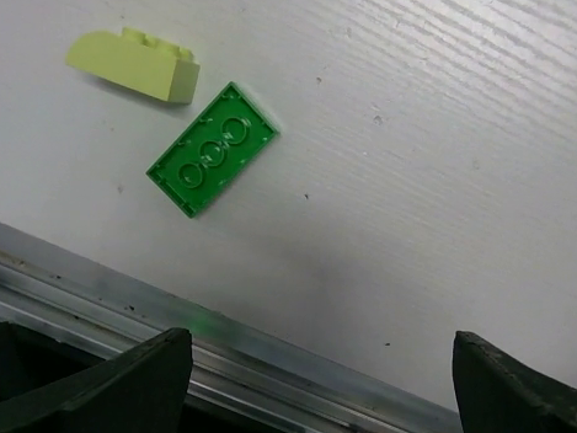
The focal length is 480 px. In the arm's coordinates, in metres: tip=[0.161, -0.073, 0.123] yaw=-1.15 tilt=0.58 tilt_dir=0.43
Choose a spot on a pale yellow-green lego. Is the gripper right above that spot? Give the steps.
Pale yellow-green lego: at (134, 65)
Going straight down, the gripper lands at: (330, 248)
Gap right in the picture ≈ -0.083 m
Gap up in the picture ≈ 0.089 m
Picture right, in the arm's axes = (cos(yaw), sin(yaw)) = (cos(-1.15), sin(-1.15)) = (0.408, -0.913)
Picture up, in the arm's axes = (-sin(yaw), cos(yaw)) = (0.913, 0.408)
Move = gap right × picture right + gap up × picture up = -0.083 × (0.408, -0.913) + 0.089 × (0.913, 0.408) = (0.047, 0.112) m
New position = tip + move = (0.161, -0.073) + (0.047, 0.112) = (0.208, 0.039) m
Length of the move = √(0.047² + 0.112²) = 0.121 m
Lined up (within 0.02 m)? 0.121 ≥ 0.02, so no
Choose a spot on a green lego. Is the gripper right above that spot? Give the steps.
Green lego: at (213, 165)
Going straight down, the gripper lands at: (330, 248)
Gap right in the picture ≈ -0.058 m
Gap up in the picture ≈ 0.045 m
Picture right, in the arm's axes = (cos(yaw), sin(yaw)) = (cos(-1.15), sin(-1.15)) = (0.408, -0.913)
Picture up, in the arm's axes = (-sin(yaw), cos(yaw)) = (0.913, 0.408)
Move = gap right × picture right + gap up × picture up = -0.058 × (0.408, -0.913) + 0.045 × (0.913, 0.408) = (0.017, 0.071) m
New position = tip + move = (0.161, -0.073) + (0.017, 0.071) = (0.178, -0.002) m
Length of the move = √(0.017² + 0.071²) = 0.073 m
Lined up (within 0.02 m)? 0.073 ≥ 0.02, so no
